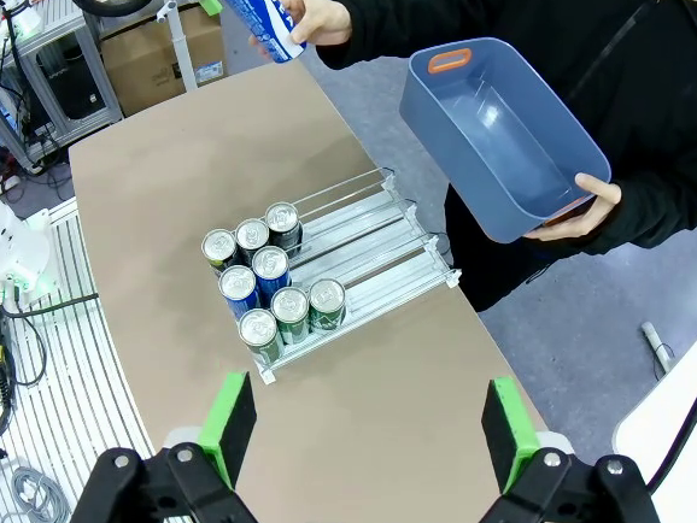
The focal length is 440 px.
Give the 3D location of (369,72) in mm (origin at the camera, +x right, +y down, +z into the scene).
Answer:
(109, -1016, 2191)

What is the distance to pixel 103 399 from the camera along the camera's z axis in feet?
2.464

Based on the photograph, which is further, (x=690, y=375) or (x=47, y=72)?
(x=47, y=72)

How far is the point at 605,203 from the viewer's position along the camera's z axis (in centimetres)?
50.0

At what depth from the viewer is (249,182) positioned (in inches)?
32.49

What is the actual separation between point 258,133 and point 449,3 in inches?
18.50

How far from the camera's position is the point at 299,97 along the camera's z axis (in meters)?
0.928

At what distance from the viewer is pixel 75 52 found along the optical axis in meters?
1.880

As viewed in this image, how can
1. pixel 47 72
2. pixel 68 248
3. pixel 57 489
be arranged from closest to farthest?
pixel 57 489 → pixel 68 248 → pixel 47 72

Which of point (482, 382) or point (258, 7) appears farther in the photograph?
point (482, 382)

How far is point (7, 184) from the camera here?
68.18 inches

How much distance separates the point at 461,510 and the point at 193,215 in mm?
704

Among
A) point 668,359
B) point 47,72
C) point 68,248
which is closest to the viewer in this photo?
point 68,248

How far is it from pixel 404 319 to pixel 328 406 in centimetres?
19.5

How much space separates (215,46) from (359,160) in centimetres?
147.0

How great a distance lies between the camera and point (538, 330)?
1.711m

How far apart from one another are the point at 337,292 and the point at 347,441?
24.4 centimetres

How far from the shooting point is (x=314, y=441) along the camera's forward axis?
638mm

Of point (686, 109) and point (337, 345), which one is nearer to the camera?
point (686, 109)

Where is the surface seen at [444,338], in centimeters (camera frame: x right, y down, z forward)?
(16.3, 13.1, 72.2)

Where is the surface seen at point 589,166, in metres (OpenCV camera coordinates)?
(0.343, -0.137, 0.545)

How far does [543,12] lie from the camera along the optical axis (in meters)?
0.558

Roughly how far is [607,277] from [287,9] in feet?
6.309
